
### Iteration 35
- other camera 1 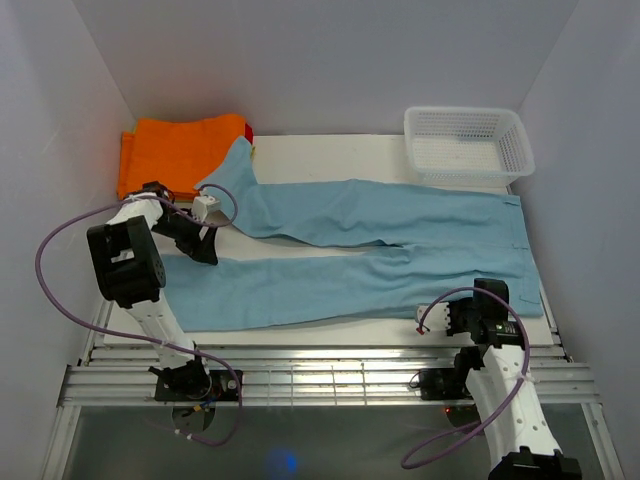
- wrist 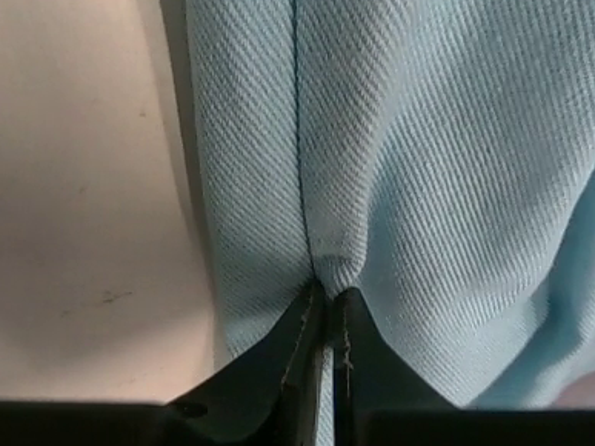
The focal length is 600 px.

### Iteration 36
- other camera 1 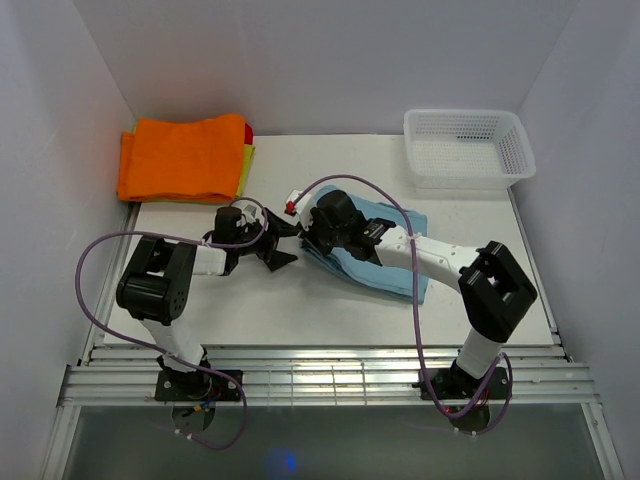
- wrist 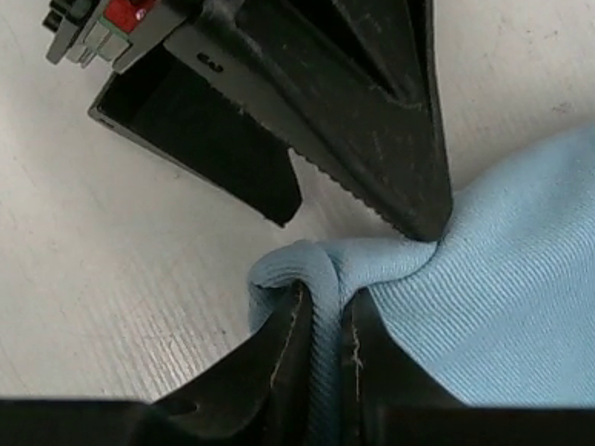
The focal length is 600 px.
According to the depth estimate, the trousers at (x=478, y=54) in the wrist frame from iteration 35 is 11.5 cm from the camera.
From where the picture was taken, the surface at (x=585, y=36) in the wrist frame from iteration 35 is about 11.1 cm away.
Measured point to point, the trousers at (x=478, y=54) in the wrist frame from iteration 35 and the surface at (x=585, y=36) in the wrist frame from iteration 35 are 2.0 cm apart.
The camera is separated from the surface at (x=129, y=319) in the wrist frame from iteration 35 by 13.6 cm.
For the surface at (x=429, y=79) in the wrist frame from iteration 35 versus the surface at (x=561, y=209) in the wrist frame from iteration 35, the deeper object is the surface at (x=561, y=209) in the wrist frame from iteration 35.
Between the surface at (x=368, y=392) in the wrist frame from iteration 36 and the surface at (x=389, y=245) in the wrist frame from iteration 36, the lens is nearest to the surface at (x=368, y=392) in the wrist frame from iteration 36.
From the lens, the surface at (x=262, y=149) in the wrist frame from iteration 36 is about 22.0 cm away.
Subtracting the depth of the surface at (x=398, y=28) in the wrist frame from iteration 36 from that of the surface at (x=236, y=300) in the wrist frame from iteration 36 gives 12.1 cm.
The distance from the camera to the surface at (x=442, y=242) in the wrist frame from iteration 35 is 13.8 cm.
